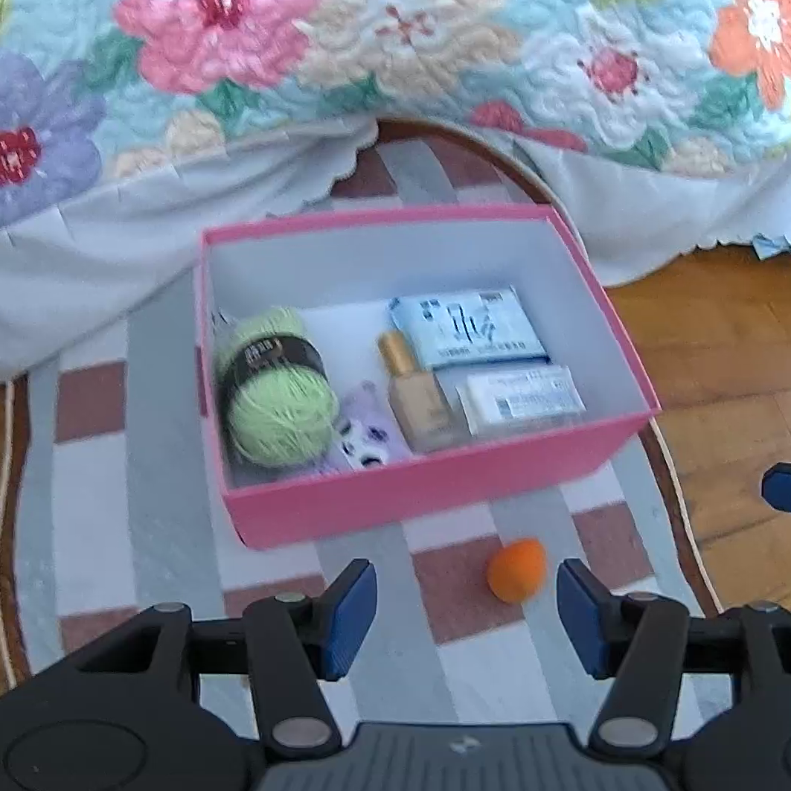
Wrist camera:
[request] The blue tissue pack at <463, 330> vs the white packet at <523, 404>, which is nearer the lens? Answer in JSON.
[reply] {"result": "white packet"}
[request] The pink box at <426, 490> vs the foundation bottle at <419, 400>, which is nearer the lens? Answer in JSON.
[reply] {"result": "pink box"}
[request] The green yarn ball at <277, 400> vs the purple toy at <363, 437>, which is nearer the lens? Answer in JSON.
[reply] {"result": "green yarn ball"}
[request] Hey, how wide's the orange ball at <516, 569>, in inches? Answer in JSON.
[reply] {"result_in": 1.8}
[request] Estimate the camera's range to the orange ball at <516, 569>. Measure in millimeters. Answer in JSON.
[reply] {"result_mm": 370}
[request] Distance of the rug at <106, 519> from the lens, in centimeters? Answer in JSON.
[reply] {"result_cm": 34.5}
